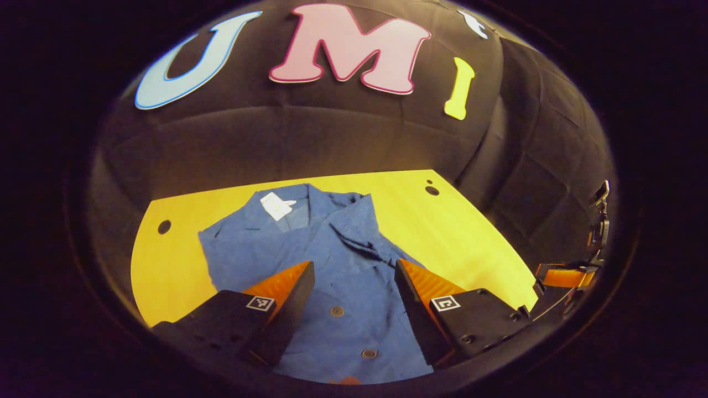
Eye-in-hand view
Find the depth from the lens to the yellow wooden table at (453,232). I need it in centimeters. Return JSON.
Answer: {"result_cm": 44.2}
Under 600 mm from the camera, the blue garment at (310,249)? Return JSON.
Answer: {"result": true}
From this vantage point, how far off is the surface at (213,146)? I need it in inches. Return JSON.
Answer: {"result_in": 12.3}
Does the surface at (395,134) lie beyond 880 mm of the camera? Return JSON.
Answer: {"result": false}
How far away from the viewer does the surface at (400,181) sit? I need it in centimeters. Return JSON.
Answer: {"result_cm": 58.0}
